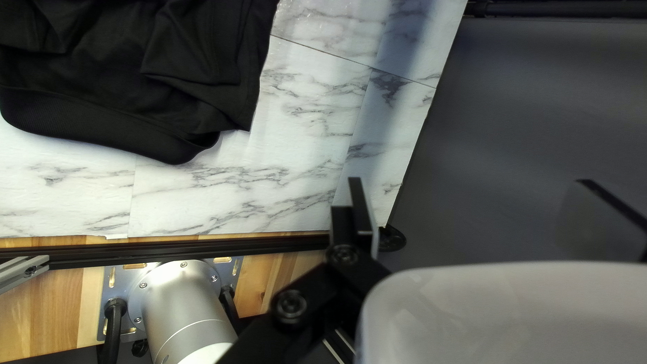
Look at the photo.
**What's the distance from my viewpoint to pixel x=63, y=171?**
about 37.6 centimetres

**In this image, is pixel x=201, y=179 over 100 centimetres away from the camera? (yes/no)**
no

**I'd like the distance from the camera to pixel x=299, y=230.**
about 59.0 centimetres

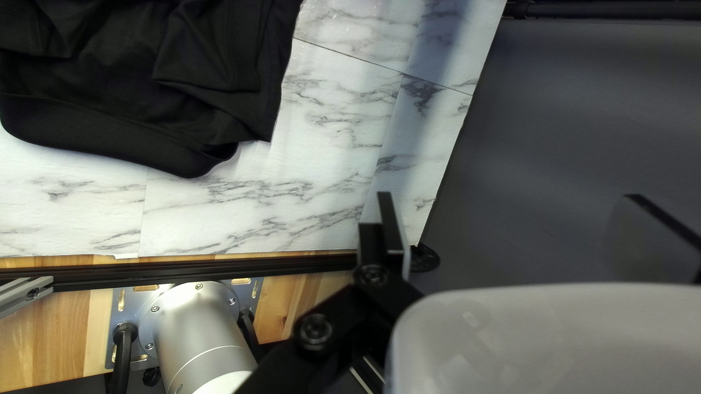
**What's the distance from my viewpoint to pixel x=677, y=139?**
about 43.7 centimetres

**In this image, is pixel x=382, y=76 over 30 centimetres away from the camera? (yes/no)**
yes

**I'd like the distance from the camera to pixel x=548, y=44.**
about 55.4 centimetres

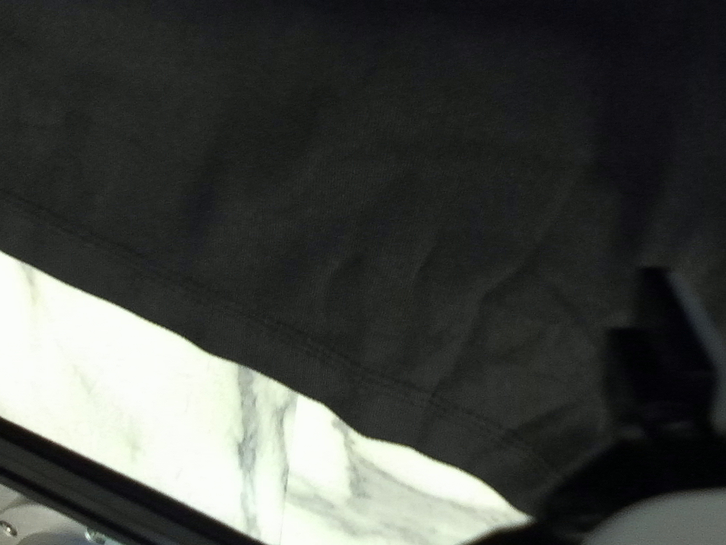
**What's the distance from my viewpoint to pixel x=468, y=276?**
about 19.5 centimetres

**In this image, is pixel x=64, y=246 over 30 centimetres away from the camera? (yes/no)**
no

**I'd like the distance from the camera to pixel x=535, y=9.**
about 15.9 centimetres

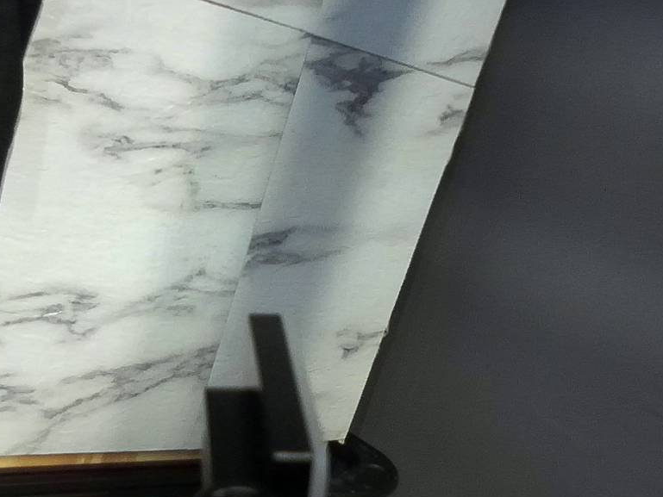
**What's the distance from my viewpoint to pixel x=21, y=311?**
about 48.3 centimetres

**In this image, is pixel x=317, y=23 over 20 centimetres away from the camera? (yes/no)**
yes

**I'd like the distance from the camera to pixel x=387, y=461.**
about 71.9 centimetres

